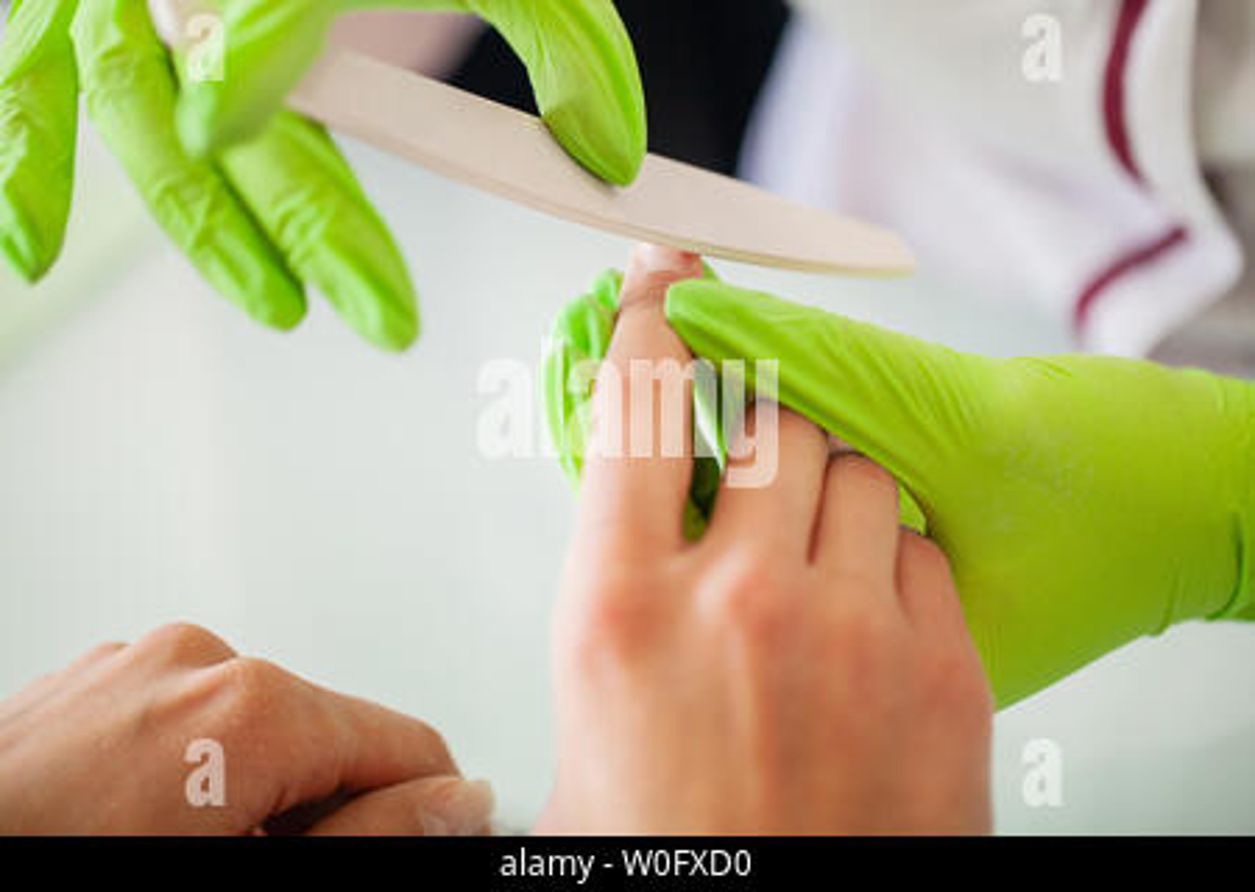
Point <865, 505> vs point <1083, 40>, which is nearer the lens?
Point <865, 505>, by the look of it.
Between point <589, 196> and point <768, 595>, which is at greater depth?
Probably point <589, 196>.
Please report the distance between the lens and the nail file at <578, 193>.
Depth: 35.7 centimetres.
